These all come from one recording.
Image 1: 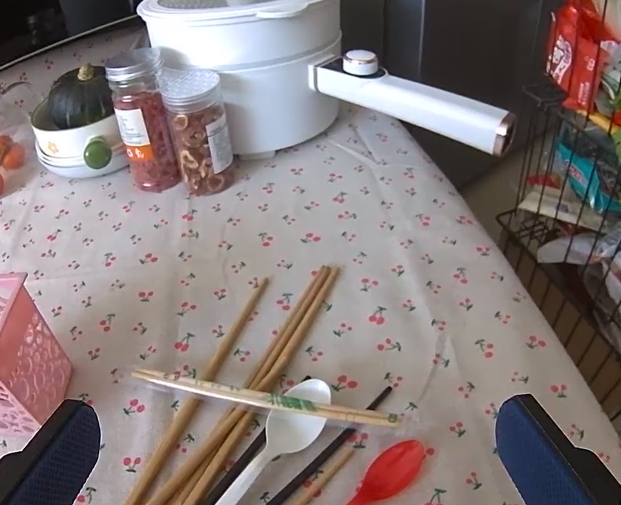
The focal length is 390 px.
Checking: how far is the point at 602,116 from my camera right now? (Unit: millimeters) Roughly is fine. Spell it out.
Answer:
Three hundred eighty-four millimetres
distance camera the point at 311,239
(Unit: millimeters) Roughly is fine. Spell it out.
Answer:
Four hundred thirty-three millimetres
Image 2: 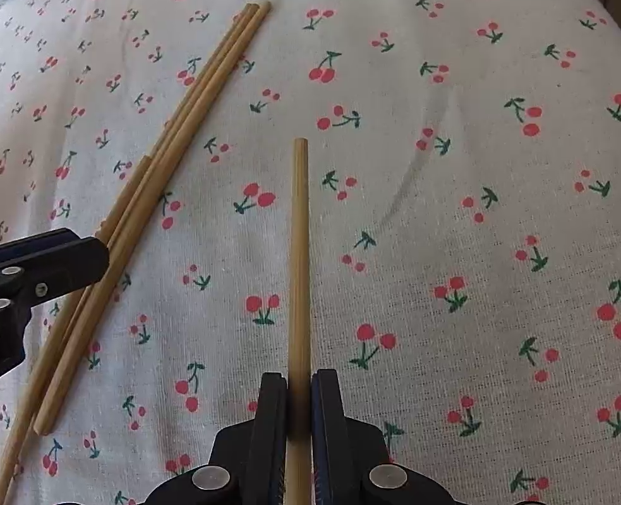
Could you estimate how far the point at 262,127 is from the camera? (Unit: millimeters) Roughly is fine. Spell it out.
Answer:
One hundred ninety-six millimetres
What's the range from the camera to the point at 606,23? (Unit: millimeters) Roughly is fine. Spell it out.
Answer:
One hundred fifty-six millimetres
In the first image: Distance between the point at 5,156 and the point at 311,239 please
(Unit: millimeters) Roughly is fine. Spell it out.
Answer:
Four hundred forty millimetres
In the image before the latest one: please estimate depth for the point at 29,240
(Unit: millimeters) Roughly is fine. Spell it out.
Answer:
Four hundred forty-one millimetres
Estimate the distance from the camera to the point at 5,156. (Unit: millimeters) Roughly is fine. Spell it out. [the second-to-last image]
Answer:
Five hundred twenty-five millimetres
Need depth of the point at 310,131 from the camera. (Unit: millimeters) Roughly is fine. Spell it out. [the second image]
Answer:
One hundred eighty-seven millimetres
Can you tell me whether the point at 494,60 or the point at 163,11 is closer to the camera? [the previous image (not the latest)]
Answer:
The point at 163,11
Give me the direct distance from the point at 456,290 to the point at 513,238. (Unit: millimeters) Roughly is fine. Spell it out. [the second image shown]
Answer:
Twenty-six millimetres
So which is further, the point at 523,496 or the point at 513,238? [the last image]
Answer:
The point at 513,238
